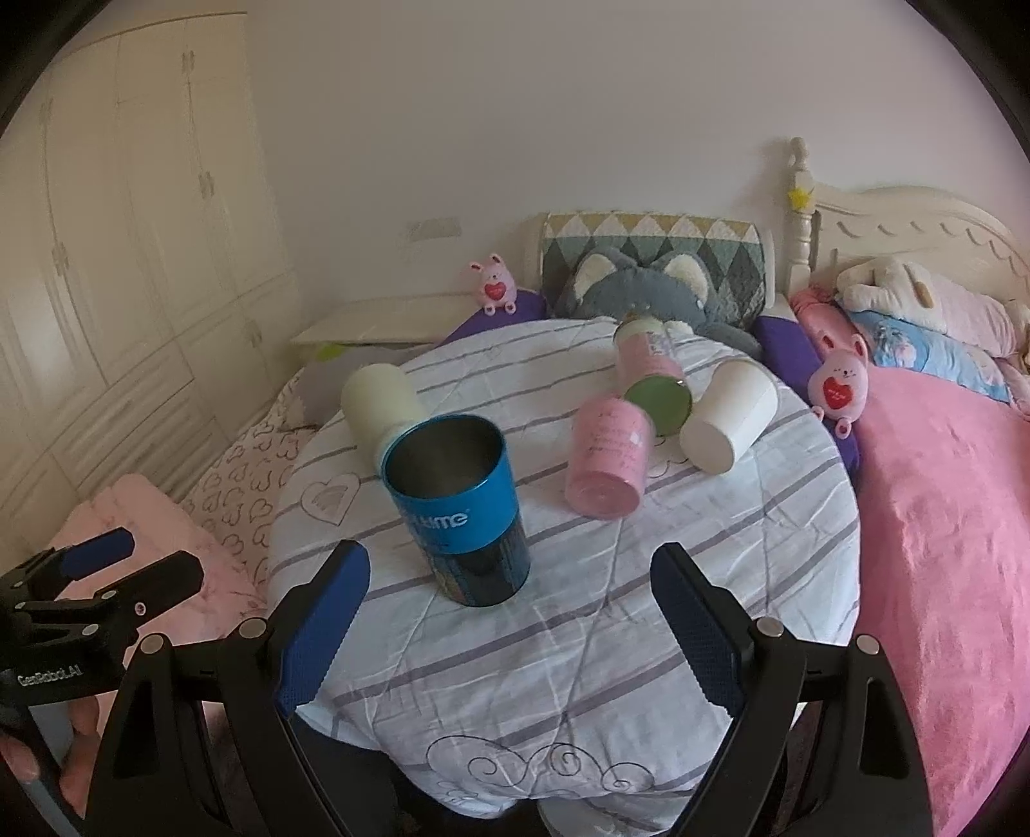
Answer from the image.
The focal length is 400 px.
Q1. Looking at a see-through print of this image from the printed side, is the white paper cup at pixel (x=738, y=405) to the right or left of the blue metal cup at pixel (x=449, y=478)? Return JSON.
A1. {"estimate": "right"}

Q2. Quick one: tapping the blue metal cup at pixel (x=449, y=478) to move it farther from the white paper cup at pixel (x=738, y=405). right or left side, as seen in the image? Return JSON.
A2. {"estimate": "right"}

